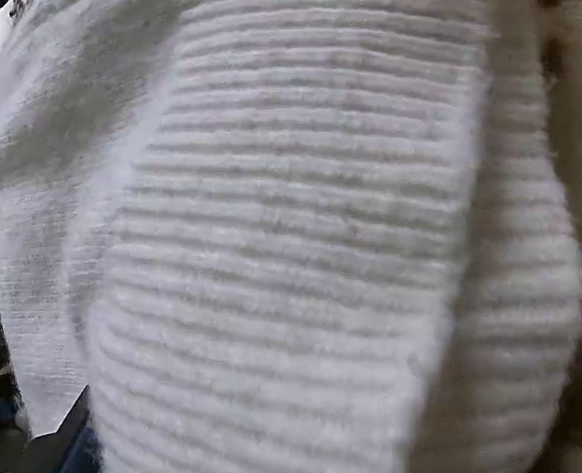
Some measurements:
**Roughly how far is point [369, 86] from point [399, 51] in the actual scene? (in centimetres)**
0.7 centimetres

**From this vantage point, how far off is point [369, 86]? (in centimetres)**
6.3 centimetres

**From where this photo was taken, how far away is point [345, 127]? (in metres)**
0.063 metres

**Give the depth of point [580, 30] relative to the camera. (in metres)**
0.066 metres

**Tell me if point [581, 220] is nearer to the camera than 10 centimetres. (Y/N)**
Y

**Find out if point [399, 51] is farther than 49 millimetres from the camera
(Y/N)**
Y

